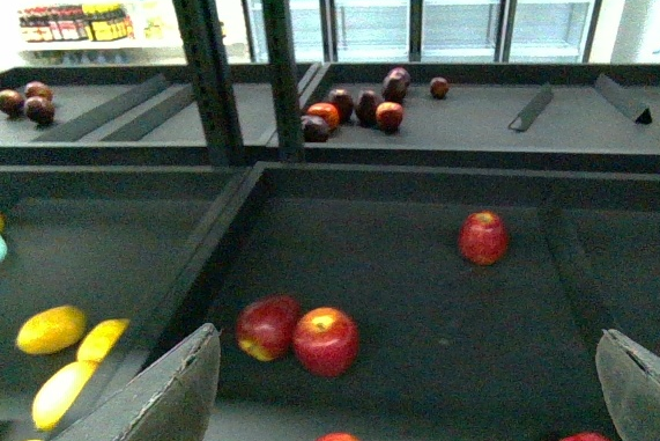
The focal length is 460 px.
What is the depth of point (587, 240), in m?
0.827
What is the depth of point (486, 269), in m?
0.764
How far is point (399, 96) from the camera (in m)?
1.457
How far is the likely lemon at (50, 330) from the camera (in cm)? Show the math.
True span ≈ 5.9 cm
Opposite edges: (43, 311), (58, 350)
Apparent span = √((58 - 43)² + (350 - 311)²) = 42 px
Distance from the camera = focal length × true span / apparent span = 460 × 5.9 / 42 = 64.6 cm
